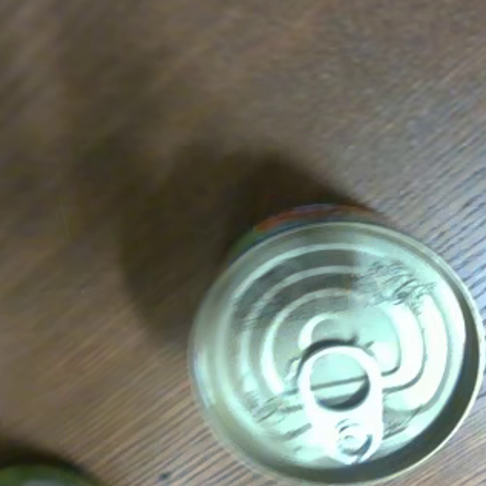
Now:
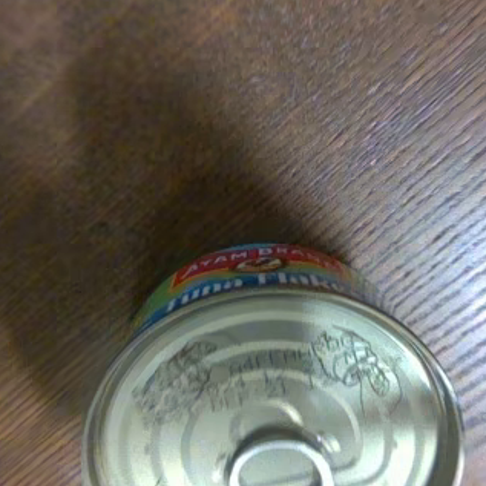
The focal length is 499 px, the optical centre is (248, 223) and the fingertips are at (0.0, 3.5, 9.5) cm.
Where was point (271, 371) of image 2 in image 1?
[335, 290]
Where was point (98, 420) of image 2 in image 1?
[206, 323]
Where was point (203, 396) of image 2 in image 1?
[283, 308]
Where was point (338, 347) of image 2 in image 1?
[387, 272]
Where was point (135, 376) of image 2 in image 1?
[234, 290]
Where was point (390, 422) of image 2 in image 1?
[426, 337]
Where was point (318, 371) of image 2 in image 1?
[371, 292]
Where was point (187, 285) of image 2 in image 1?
[270, 228]
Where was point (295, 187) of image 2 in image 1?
[353, 161]
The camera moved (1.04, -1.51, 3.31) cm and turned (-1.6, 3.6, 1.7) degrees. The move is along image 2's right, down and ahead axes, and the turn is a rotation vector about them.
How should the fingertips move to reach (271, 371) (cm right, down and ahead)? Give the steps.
In image 1: (335, 290)
Lens distortion: small
Corrected for the turn = (335, 290) rotated by (1.6, -3.6, -1.7) degrees = (304, 273)
Shift in y = 273 - 371 = -98 px
Pixels from centre = 273 - 223 = 50 px
Depth = (focal length · move down - pixels from centre · move ahead) / shift = (499 · (-1.51) - 50 · 3.31) / (-98) = (-753.49 - 165.5) / (-98) = -918.99 / (-98) = 9.4 cm
Right of the camera = (x - centre x) · depth / focal length = (271 - 248) · 9.4 / 499 = 0.4 cm
Down from the camera = (y - centre y) · depth / focal length = (371 - 223) · 9.4 / 499 = 2.8 cm
Offset = (right, down, depth) - fingertips = (0.4, 2.8, 9.4) - (0.0, 3.5, 9.5) = (0.4, -0.7, -0.1) cm
Would the fingertips close on that exact spot? yes
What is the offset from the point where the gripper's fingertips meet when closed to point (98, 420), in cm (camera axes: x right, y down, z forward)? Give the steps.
In image 1: (206, 323)
Lens distortion: small
Corrected for the turn = (206, 323) rotated by (1.6, -3.6, -1.7) degrees = (177, 311)
Shift in y = 311 - 420 = -109 px
Pixels from centre = 311 - 223 = 88 px
Depth = (focal length · move down - pixels from centre · move ahead) / shift = (499 · (-1.51) - 88 · 3.31) / (-109) = (-753.49 - 291.28) / (-109) = -1044.77 / (-109) = 9.6 cm
Right of the camera = (x - centre x) · depth / focal length = (98 - 248) · 9.6 / 499 = -2.9 cm
Down from the camera = (y - centre y) · depth / focal length = (420 - 223) · 9.6 / 499 = 3.8 cm
Offset = (right, down, depth) - fingertips = (-2.9, 3.8, 9.6) - (0.0, 3.5, 9.5) = (-2.9, 0.3, 0.1) cm
Would the fingertips close on that exact spot? maybe
